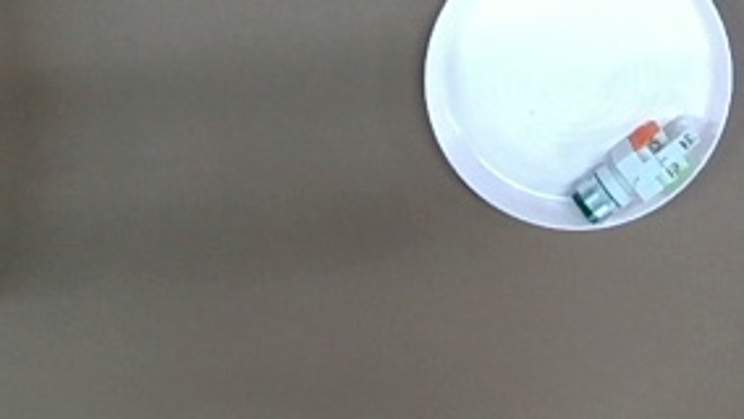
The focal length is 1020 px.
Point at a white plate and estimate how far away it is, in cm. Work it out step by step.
Location: (577, 37)
Edge pixels: (425, 78), (732, 78)
Size in the image = 732 - 425 = 307 px
Real size ~ 18.5 cm
Distance from the camera = focal length * real size / size in the image = 1020 * 18.5 / 307 = 61.5 cm
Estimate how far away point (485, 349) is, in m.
0.657
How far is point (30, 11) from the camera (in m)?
0.625
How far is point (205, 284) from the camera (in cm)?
65.2
